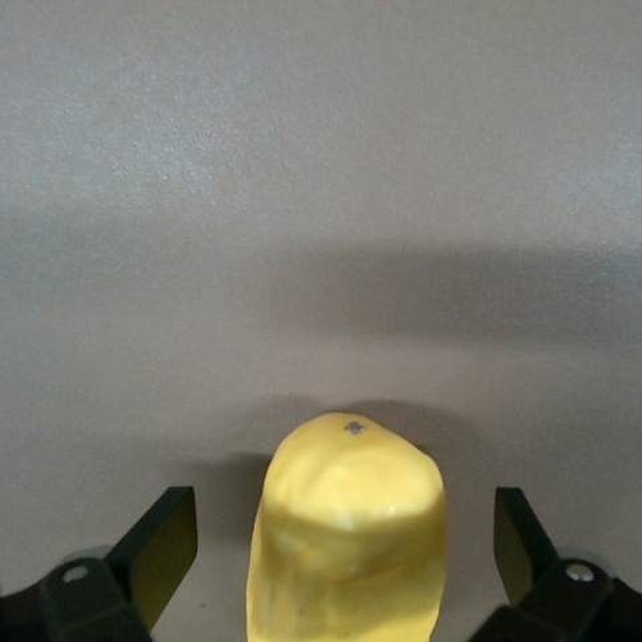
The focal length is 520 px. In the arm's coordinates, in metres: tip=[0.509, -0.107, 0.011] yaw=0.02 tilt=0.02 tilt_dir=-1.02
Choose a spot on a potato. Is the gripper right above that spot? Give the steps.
Potato: at (348, 535)
Going straight down, the gripper lands at: (346, 522)
Offset right in the image ≈ 0.002 m
Offset up in the image ≈ 0.012 m, ignoring height (the point only appears below the landing spot because of the viewpoint)
Image right, in the arm's axes = (cos(yaw), sin(yaw)) = (cos(0.02), sin(0.02)) = (1.000, 0.020)
Image up, in the arm's axes = (-sin(yaw), cos(yaw)) = (-0.020, 1.000)
Move = offset right × image right + offset up × image up = 0.002 × (1.000, 0.020) + 0.012 × (-0.020, 1.000) = (0.002, 0.012) m
New position = tip + move = (0.509, -0.107) + (0.002, 0.012) = (0.511, -0.095) m
Distance to move = √(0.002² + 0.012²) = 0.012 m
Lined up (within 0.02 m)? 0.012 < 0.02, so yes
